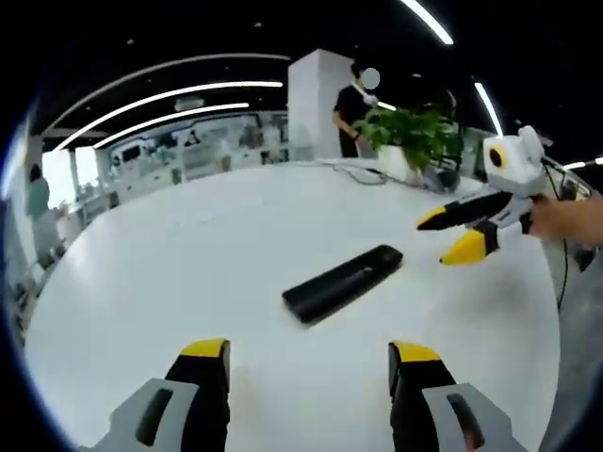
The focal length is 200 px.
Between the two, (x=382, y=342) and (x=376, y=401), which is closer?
(x=376, y=401)

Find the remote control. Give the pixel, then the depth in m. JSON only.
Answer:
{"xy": [342, 282], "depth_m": 0.190}

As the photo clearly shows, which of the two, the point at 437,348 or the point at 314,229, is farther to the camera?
the point at 314,229

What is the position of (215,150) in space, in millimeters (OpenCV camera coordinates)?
(-1136, -1067, 1970)

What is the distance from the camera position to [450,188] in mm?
582

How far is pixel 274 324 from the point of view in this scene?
0.161 m

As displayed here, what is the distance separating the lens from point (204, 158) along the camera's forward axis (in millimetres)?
1912

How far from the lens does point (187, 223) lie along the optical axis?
0.340 m

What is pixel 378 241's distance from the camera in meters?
0.279

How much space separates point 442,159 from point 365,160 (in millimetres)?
586

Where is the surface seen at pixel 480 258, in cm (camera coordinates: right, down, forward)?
(16.0, 1.6, 14.1)

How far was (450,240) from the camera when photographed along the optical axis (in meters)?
0.285

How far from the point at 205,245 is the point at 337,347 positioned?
234 mm

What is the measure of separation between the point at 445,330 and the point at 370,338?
0.074 meters

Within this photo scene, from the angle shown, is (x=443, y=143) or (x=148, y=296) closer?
(x=148, y=296)

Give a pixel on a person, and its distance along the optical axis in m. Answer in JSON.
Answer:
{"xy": [354, 99], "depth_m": 1.237}

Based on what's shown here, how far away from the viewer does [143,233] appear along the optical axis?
1.029 feet

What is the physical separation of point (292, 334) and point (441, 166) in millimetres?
706

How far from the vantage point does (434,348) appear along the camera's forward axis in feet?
0.418

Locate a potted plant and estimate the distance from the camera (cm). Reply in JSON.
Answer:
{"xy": [415, 137], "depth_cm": 51.4}
